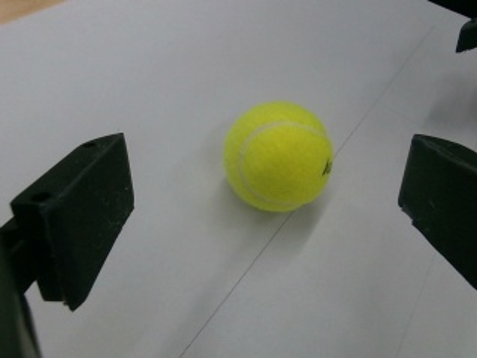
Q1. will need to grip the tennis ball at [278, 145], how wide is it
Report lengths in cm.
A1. 6.2

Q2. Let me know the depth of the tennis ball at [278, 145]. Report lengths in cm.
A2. 16.9

